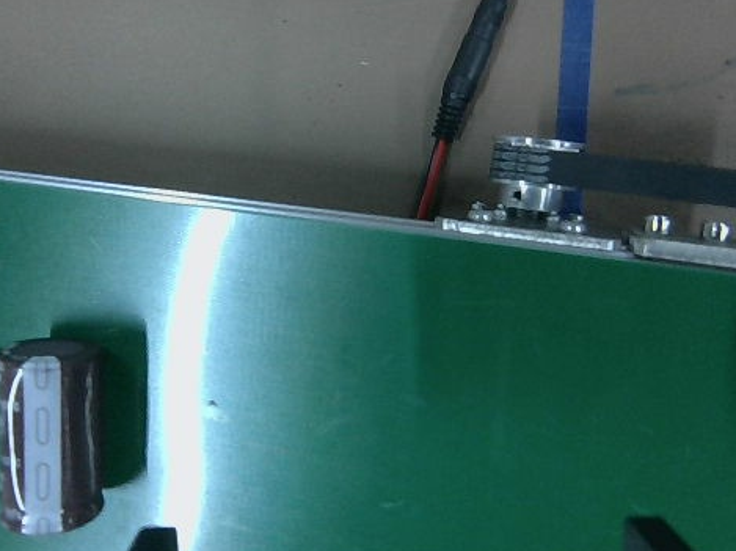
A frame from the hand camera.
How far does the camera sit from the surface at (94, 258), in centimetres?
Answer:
The range from the camera to the surface at (94, 258) is 21.9 centimetres.
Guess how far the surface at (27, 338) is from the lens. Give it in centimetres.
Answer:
Along the camera's viewing axis, the surface at (27, 338) is 22.8 centimetres out.
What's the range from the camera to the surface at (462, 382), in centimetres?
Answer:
The distance between the lens and the surface at (462, 382) is 20.3 centimetres.
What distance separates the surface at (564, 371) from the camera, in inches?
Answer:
The surface at (564, 371) appears at a camera distance of 7.8 inches.
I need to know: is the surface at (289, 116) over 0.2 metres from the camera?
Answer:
Yes
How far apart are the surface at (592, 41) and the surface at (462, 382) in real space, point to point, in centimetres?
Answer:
The actual distance between the surface at (592, 41) and the surface at (462, 382) is close to 12.7 centimetres.
